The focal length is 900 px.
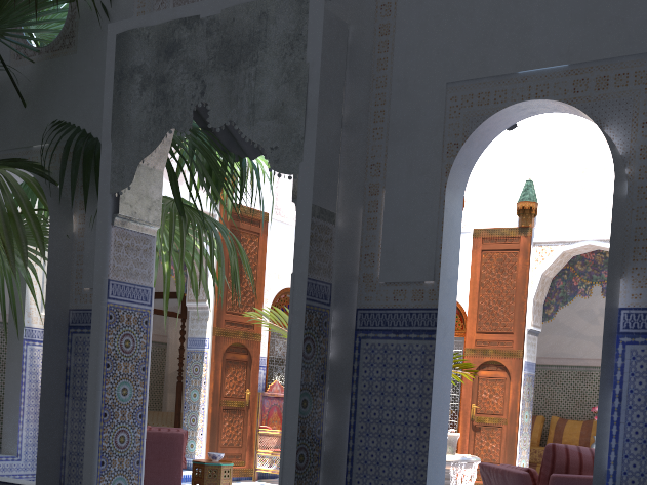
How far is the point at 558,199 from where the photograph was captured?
831 centimetres

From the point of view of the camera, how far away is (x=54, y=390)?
15.6ft

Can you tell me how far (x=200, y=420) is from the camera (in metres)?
8.02

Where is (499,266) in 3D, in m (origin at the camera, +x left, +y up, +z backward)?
(-1.64, -0.21, -8.43)

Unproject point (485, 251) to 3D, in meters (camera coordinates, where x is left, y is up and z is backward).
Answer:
(-1.52, -0.08, -8.54)

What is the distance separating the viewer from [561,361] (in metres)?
10.4

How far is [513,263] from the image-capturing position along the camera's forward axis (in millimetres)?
8378

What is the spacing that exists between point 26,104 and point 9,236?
84cm

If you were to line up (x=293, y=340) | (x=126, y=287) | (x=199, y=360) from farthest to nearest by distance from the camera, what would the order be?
(x=199, y=360) → (x=126, y=287) → (x=293, y=340)

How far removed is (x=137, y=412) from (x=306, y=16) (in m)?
1.97

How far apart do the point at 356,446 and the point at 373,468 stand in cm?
12

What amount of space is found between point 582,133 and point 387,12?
15.7ft

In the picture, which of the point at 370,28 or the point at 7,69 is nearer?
the point at 370,28

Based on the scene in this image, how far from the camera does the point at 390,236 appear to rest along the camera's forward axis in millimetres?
3758

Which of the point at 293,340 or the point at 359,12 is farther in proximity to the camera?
the point at 359,12

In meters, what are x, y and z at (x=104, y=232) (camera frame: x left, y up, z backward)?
(1.02, 0.03, -4.36)

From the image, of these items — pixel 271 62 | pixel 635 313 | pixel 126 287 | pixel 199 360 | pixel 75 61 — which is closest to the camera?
pixel 635 313

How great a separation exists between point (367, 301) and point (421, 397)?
0.48m

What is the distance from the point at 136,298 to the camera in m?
4.44

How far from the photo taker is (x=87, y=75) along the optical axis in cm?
504

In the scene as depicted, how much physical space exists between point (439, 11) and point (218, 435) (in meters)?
5.16

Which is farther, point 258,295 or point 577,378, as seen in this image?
point 577,378

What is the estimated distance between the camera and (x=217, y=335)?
8106 mm
